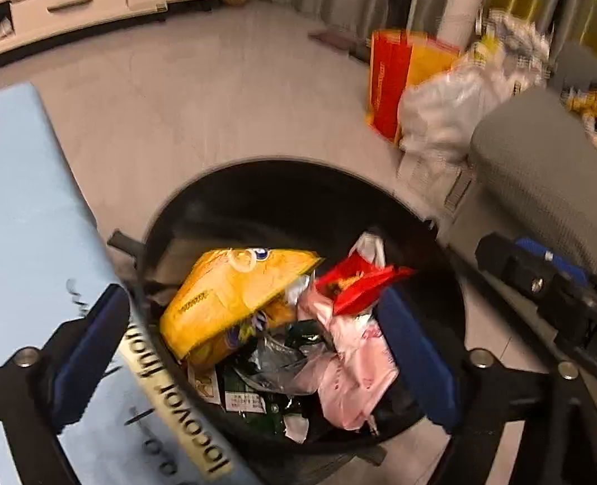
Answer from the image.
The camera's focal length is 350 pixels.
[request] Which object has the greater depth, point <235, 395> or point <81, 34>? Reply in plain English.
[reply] Point <81, 34> is more distant.
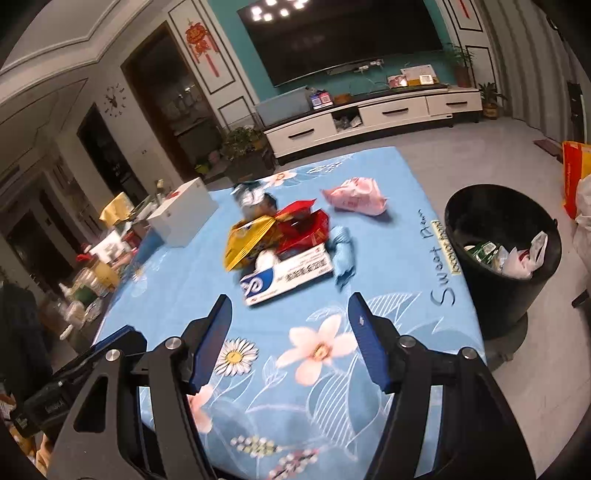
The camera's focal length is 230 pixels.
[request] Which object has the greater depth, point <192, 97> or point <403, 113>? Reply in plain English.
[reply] Point <192, 97> is more distant.
